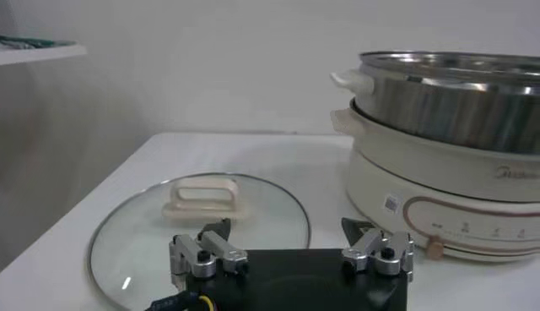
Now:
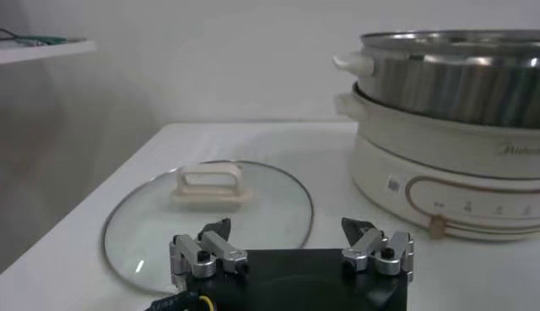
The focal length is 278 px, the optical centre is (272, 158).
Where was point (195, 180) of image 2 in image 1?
[189, 195]
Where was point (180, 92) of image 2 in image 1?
[173, 101]
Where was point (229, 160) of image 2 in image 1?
[222, 173]
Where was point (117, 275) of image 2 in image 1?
[105, 296]
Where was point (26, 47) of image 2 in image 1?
[12, 50]
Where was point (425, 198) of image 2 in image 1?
[423, 218]
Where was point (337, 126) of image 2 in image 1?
[330, 140]
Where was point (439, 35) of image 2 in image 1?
[435, 57]
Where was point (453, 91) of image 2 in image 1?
[453, 114]
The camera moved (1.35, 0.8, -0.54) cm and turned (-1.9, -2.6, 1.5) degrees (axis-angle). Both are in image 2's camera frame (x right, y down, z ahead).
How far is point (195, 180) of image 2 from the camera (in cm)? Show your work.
Same point in image 1: (189, 195)
Lens distortion: small
Corrected for the turn = (189, 195) rotated by (1.9, 2.6, -1.5) degrees = (204, 187)
Disparity in x = 204 - 195 = 9 px, too small to triangulate
Depth by eye: about 40.9 cm
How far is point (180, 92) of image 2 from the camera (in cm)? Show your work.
Same point in image 1: (173, 101)
Lens distortion: small
Corrected for the turn = (173, 101) rotated by (1.9, 2.6, -1.5) degrees = (185, 95)
Disparity in x = 185 - 180 = 5 px, too small to triangulate
Depth by eye: about 70.8 cm
